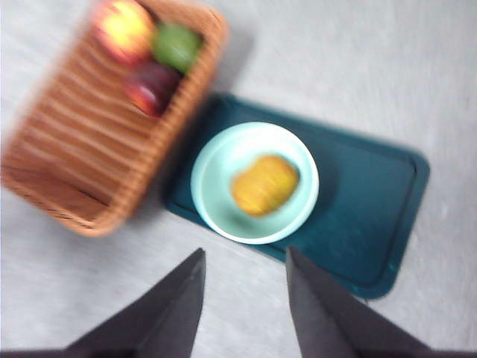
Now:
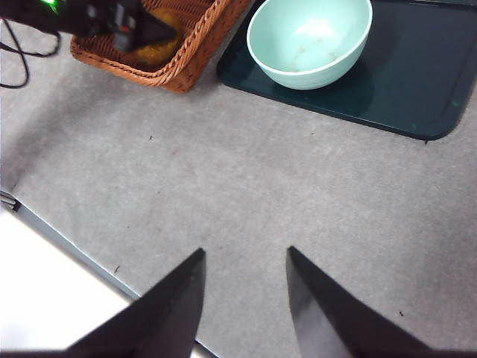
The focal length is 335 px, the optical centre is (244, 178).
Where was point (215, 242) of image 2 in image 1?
out of view
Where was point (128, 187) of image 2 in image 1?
[69, 332]
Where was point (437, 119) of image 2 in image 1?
[377, 281]
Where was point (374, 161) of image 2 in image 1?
hidden
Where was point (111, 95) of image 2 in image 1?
[44, 212]
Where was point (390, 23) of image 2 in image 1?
[332, 162]
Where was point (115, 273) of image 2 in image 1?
out of view
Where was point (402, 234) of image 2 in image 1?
out of view
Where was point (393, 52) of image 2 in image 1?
[336, 197]
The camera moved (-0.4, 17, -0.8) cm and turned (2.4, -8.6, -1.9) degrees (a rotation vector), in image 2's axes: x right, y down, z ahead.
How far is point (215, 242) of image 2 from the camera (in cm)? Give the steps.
Same point in image 1: out of view, so can't triangulate
Estimated depth: about 33.4 cm
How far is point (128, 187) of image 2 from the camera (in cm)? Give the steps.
Same point in image 1: (69, 332)
Lens distortion: small
Without the rotation = (69, 332) rotated by (-2.4, 8.6, 1.9) degrees = (121, 334)
Disparity in y = 334 - 187 = 147 px
Pixels from centre = 334 - 178 = 156 px
Depth = (focal length * move down - pixels from centre * move ahead) / disparity = (335 * 17 - 156 * (-0.8)) / 147 = (5695 - (-124.8)) / 147 = 5819.8 / 147 = 39.6 cm
